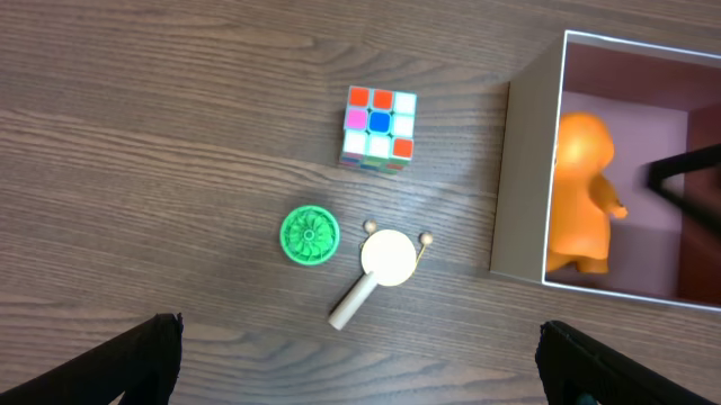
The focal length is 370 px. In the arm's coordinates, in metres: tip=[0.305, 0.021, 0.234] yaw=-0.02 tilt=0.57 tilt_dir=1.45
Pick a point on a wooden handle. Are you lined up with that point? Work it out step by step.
Wooden handle: at (364, 287)
Where the gripper would land: (342, 268)
Gap right in the image ≈ 0.019 m
Gap up in the image ≈ -0.016 m
Image right, in the arm's axes = (cos(yaw), sin(yaw)) = (cos(-0.02), sin(-0.02)) = (1.000, -0.020)
Image up, in the arm's axes = (-sin(yaw), cos(yaw)) = (0.020, 1.000)
Move = gap right × image right + gap up × image up = 0.019 × (1.000, -0.020) + (-0.016) × (0.020, 1.000) = (0.019, -0.016) m
New position = tip + move = (0.305, 0.021) + (0.019, -0.016) = (0.324, 0.005) m
Distance to move = √(0.019² + (-0.016)²) = 0.025 m
Lined up (within 0.02 m)? 0.025 ≥ 0.02, so no
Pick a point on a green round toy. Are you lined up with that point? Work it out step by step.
Green round toy: at (309, 228)
Where the gripper would land: (342, 268)
Gap right in the image ≈ -0.030 m
Gap up in the image ≈ 0.035 m
Image right, in the arm's axes = (cos(yaw), sin(yaw)) = (cos(-0.02), sin(-0.02)) = (1.000, -0.020)
Image up, in the arm's axes = (-sin(yaw), cos(yaw)) = (0.020, 1.000)
Move = gap right × image right + gap up × image up = -0.030 × (1.000, -0.020) + 0.035 × (0.020, 1.000) = (-0.029, 0.036) m
New position = tip + move = (0.305, 0.021) + (-0.029, 0.036) = (0.276, 0.057) m
Distance to move = √((-0.029)² + 0.036²) = 0.046 m
Lined up (within 0.02 m)? 0.046 ≥ 0.02, so no
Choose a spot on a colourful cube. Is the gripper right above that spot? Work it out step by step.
Colourful cube: at (379, 124)
Where the gripper would land: (342, 268)
Gap right in the image ≈ 0.027 m
Gap up in the image ≈ 0.118 m
Image right, in the arm's axes = (cos(yaw), sin(yaw)) = (cos(-0.02), sin(-0.02)) = (1.000, -0.020)
Image up, in the arm's axes = (-sin(yaw), cos(yaw)) = (0.020, 1.000)
Move = gap right × image right + gap up × image up = 0.027 × (1.000, -0.020) + 0.118 × (0.020, 1.000) = (0.029, 0.117) m
New position = tip + move = (0.305, 0.021) + (0.029, 0.117) = (0.334, 0.138) m
Distance to move = √(0.029² + 0.117²) = 0.121 m
Lined up (within 0.02 m)? 0.121 ≥ 0.02, so no
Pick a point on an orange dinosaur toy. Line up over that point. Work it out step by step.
Orange dinosaur toy: at (584, 201)
Where the gripper would land: (342, 268)
Gap right in the image ≈ 0.191 m
Gap up in the image ≈ 0.058 m
Image right, in the arm's axes = (cos(yaw), sin(yaw)) = (cos(-0.02), sin(-0.02)) = (1.000, -0.020)
Image up, in the arm's axes = (-sin(yaw), cos(yaw)) = (0.020, 1.000)
Move = gap right × image right + gap up × image up = 0.191 × (1.000, -0.020) + 0.058 × (0.020, 1.000) = (0.192, 0.054) m
New position = tip + move = (0.305, 0.021) + (0.192, 0.054) = (0.497, 0.075) m
Distance to move = √(0.192² + 0.054²) = 0.199 m
Lined up before moving (within 0.02 m)? 0.199 ≥ 0.02, so no
